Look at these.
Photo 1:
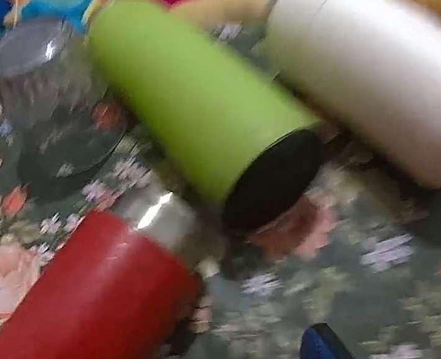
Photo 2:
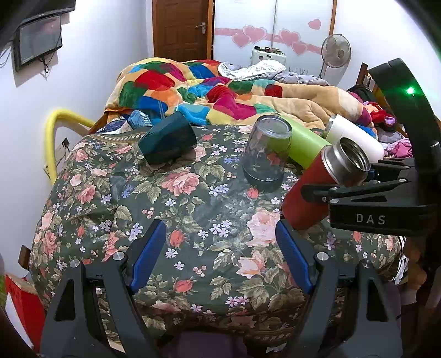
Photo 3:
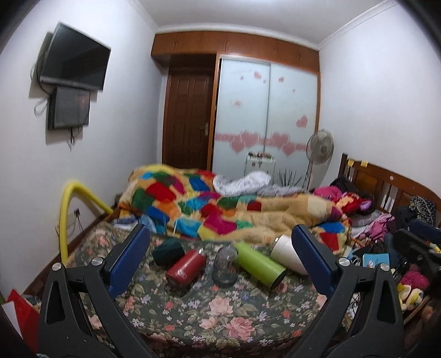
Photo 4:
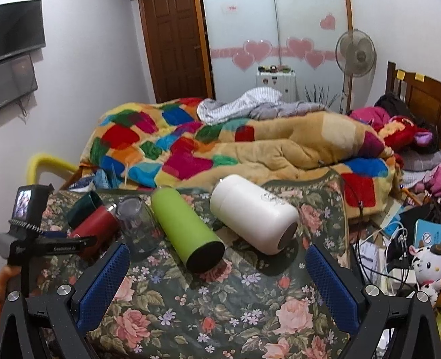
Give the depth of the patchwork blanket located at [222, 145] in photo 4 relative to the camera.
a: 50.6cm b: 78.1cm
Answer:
b
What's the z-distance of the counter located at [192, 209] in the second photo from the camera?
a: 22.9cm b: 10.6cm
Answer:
a
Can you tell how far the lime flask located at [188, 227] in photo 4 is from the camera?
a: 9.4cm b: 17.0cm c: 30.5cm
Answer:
c
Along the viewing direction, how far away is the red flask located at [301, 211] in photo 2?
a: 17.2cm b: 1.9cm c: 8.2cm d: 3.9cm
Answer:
a
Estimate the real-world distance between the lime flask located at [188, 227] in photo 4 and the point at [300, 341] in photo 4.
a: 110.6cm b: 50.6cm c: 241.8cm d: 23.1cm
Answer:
d
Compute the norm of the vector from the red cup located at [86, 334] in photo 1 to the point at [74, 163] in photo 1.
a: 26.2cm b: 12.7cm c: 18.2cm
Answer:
b
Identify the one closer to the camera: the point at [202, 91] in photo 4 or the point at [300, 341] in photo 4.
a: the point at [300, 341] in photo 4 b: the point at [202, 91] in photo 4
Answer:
a
